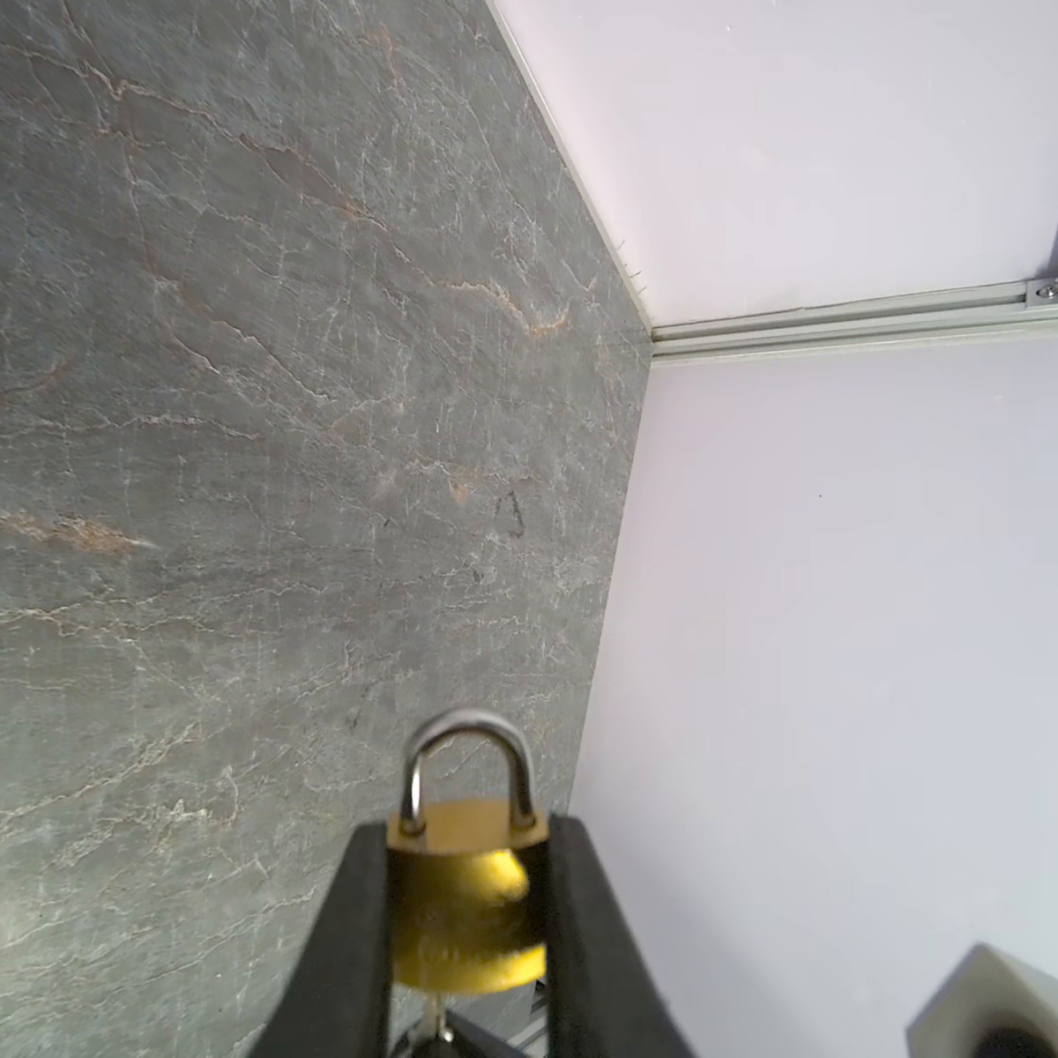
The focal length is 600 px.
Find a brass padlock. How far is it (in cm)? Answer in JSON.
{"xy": [464, 857], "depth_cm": 8.1}
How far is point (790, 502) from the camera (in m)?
0.644
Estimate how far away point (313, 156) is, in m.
0.309
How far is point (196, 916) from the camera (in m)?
0.281
